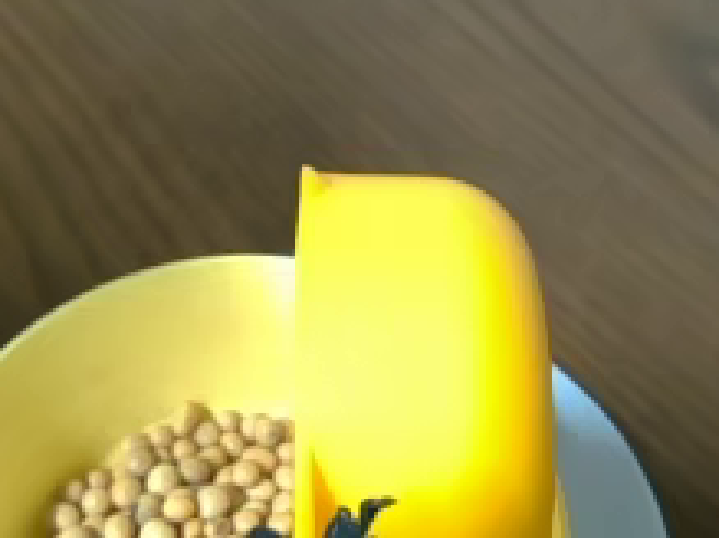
**Range to the spot at (169,103) (centimetres)? No need to be exact. Digits only.**
38

**What's the range from the camera to the spot at (704,247) (centimetres)? No need to be exact. Digits only.**
34

**i need the depth for the spot at (103,100)
Measure in centimetres. No need to be exact. Digits only.**
38

**farther from camera: the spot at (503,198) or the spot at (54,496)?**
spot at (503,198)

**How far away from the viewer does the spot at (152,109) sit (centimetres)? No need to be exact. Digits only.**
37

**Depth estimate for the spot at (464,162), please. Measure in centimetres. No need to be exact. Digits only.**
36

**what's the real distance the spot at (704,247) to the spot at (464,162)
Measure in centimetres. No need to be exact. Digits only.**
8

**how far is the spot at (152,109) from the spot at (103,100) in real life
Measure in centimetres. No need to be exact. Digits only.**
2

